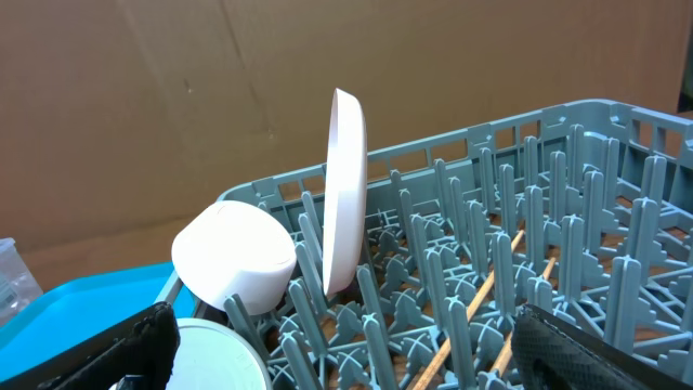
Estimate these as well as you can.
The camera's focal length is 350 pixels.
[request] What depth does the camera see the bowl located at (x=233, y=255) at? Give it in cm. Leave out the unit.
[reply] 31.0
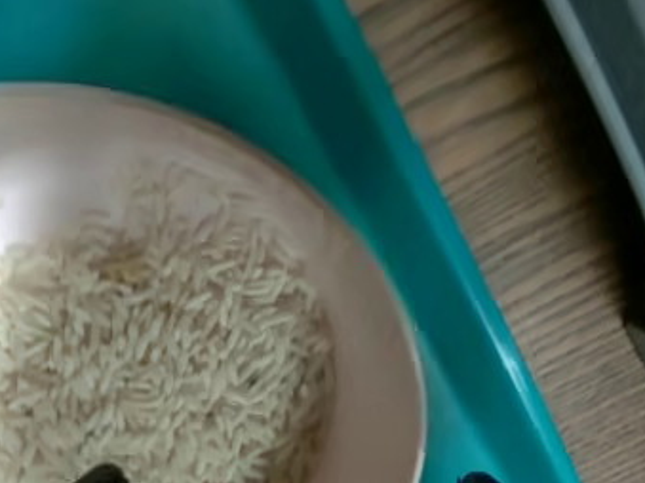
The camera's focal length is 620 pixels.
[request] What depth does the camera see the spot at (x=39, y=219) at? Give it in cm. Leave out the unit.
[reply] 12.4
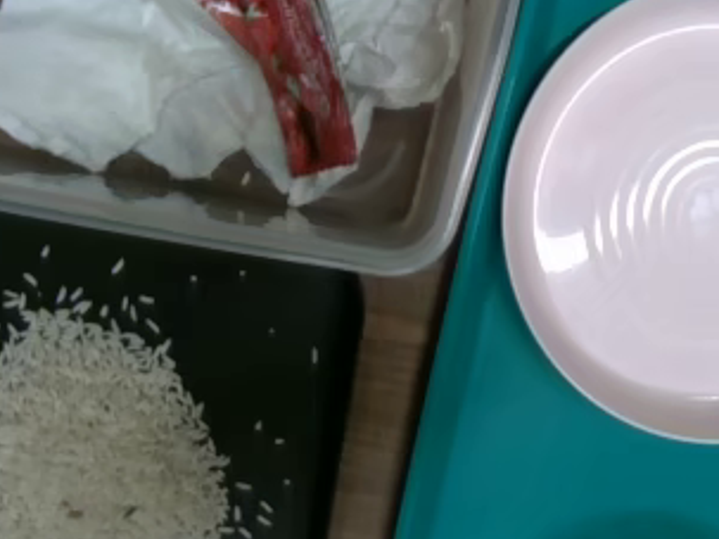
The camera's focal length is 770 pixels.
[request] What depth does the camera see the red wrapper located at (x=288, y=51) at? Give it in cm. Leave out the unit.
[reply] 27.7
